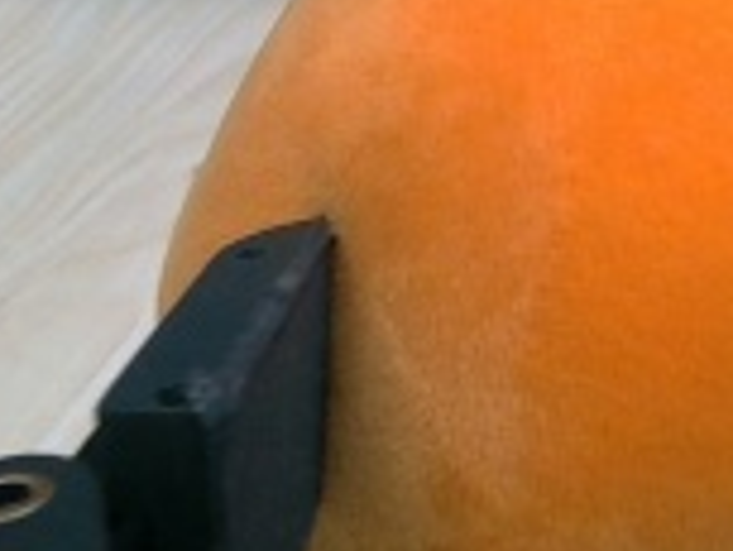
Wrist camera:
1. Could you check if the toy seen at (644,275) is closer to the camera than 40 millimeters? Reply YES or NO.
NO
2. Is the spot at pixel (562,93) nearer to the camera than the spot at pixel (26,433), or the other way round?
the spot at pixel (562,93)
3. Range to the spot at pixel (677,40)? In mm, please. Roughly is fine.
80 millimeters
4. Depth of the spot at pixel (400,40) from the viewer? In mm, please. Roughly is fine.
90 millimeters
